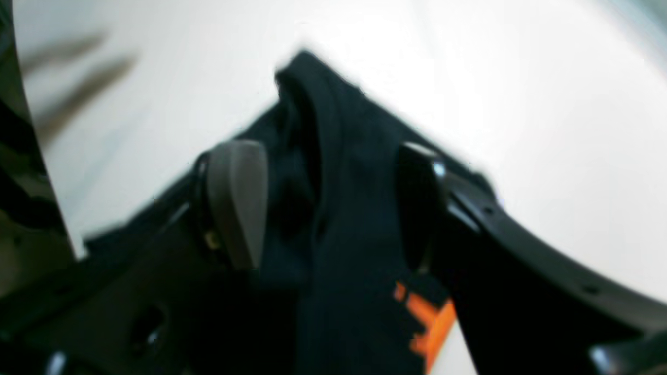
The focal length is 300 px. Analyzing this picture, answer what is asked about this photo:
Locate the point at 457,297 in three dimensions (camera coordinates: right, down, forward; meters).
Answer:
(0.032, 0.029, 0.079)

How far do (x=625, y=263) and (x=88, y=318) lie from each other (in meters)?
0.36

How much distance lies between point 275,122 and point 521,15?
37.1 centimetres

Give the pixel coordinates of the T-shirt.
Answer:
(351, 252)

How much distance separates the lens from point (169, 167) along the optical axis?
0.831 ft

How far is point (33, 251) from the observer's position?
2.900 feet

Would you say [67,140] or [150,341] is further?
[67,140]

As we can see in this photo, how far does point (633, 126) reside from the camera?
1.067ft

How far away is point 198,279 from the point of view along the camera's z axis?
8.3cm

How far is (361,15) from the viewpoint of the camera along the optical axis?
36.2 cm

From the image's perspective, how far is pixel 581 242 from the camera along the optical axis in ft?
0.86

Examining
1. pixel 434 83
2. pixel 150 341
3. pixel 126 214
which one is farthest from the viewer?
pixel 434 83

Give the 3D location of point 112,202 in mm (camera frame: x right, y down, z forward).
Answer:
(-176, 12, 236)

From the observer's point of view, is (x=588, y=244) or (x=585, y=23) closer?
(x=588, y=244)

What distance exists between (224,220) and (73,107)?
0.29 m

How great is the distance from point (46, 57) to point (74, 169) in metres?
0.14

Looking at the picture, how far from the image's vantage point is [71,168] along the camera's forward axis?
24.4cm

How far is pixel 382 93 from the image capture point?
31.1cm
